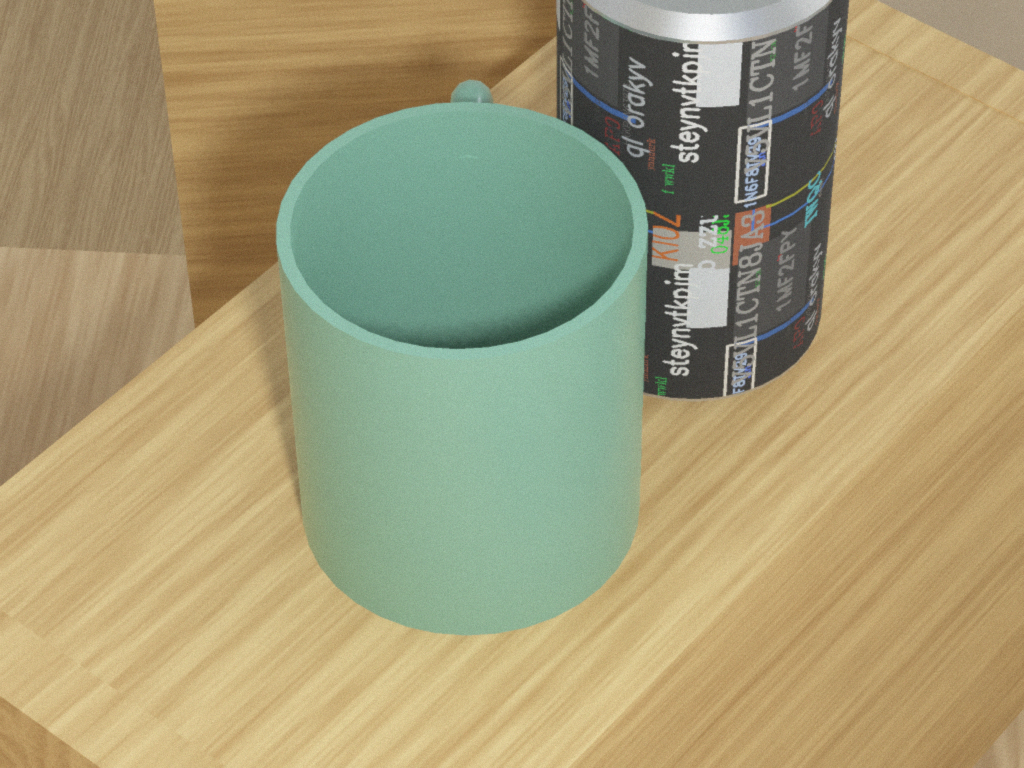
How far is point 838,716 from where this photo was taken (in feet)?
2.62

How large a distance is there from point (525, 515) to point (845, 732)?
7.12 inches

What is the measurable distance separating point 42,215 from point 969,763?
1.49 metres

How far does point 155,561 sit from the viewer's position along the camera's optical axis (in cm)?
70.7

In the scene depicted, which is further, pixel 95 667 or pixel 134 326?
pixel 134 326

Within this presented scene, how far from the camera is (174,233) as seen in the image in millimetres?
2290

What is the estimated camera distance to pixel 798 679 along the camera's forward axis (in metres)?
0.76

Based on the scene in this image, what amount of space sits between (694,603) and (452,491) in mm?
74

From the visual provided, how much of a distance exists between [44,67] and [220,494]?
1.75 meters

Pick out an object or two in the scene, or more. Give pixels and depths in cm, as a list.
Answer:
- mug [471,435]: 64.1 cm

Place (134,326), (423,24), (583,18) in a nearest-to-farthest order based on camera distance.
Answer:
(583,18) → (423,24) → (134,326)

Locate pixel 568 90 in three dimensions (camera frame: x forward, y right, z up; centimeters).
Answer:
(68.8, 1.3, 6.7)

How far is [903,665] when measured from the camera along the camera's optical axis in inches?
32.34

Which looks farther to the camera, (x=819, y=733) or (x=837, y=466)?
(x=819, y=733)

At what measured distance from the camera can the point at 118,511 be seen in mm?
717

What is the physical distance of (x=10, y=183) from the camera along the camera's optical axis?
233.0cm

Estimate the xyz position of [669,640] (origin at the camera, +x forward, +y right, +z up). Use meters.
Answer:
(0.689, 0.036, -0.058)

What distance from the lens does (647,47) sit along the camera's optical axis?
25.84 inches
